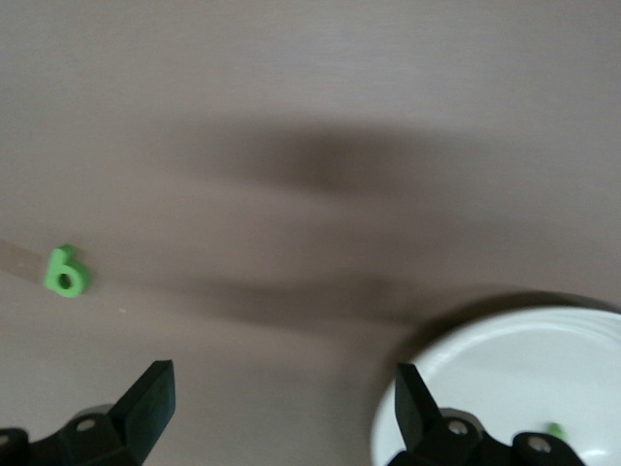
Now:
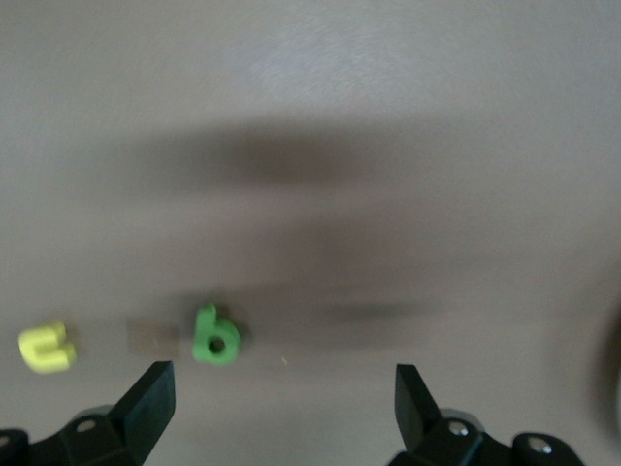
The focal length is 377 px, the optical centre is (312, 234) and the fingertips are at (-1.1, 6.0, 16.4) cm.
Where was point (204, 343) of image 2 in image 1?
[55, 276]
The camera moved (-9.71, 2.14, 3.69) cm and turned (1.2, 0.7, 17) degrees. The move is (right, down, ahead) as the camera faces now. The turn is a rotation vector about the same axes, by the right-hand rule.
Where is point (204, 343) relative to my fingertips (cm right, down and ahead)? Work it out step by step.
In image 1: (55, 276)
Lens distortion: small
Without the rotation = (55, 276) rotated by (-1.2, -0.7, -17) degrees = (72, 359)
Disparity in x = 72 − 204 = -132 px
Pixels from centre = 72 − 312 = -240 px
Depth = (focal length × move right − pixels from centre × move ahead) ÷ disparity = (377 × (-9.71) − (-240) × 3.69) ÷ (-132) = (-3660.67 − (-885.6)) ÷ (-132) = -2775.07 ÷ (-132) = 21.0 cm
Right of the camera = (x − centre x) × depth ÷ focal length = (204 − 312) × 21.0 ÷ 377 = -6.0 cm
Down from the camera = (y − centre y) × depth ÷ focal length = (343 − 234) × 21.0 ÷ 377 = 6.1 cm
Offset = (right, down, depth) − fingertips = (-6.0, 6.1, 21.0) − (-1.1, 6.0, 16.4) = (-4.9, 0.1, 4.6) cm
Is that point where the fingertips would close? no
